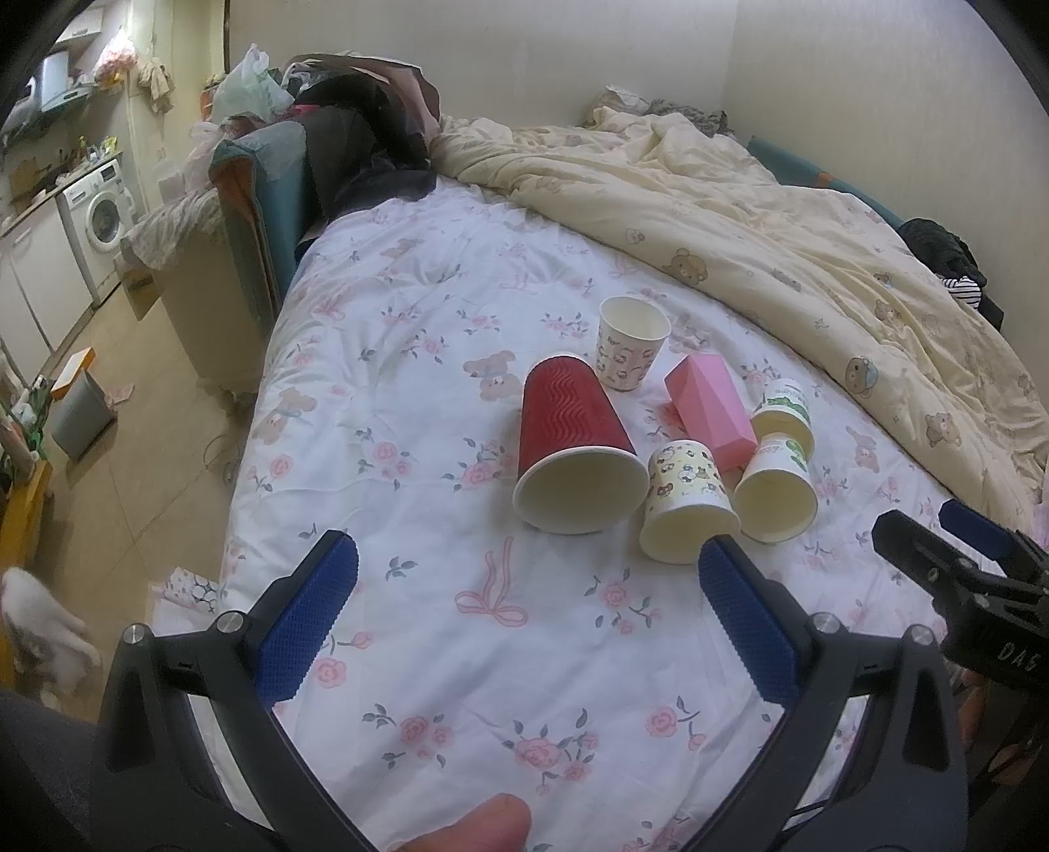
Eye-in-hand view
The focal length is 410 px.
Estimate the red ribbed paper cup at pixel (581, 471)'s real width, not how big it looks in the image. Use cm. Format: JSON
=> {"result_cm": 7.3}
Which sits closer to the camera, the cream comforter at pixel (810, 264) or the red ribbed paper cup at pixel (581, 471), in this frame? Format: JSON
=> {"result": "red ribbed paper cup"}
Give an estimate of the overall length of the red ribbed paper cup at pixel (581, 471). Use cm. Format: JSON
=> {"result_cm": 12.4}
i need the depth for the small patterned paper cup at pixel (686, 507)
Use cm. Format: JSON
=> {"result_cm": 23.2}
